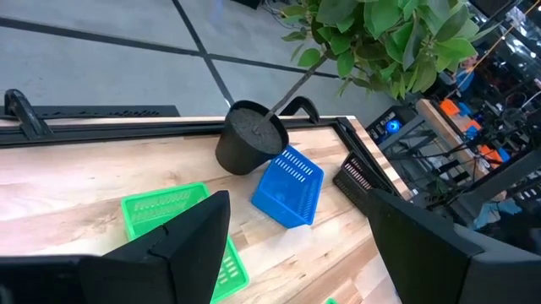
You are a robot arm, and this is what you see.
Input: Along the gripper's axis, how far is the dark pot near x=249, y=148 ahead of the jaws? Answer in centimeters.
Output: About 32.3 centimeters, forward only.
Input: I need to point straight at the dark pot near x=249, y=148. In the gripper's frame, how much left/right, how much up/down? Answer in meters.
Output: Shift 0.049 meters left and 0.086 meters down.
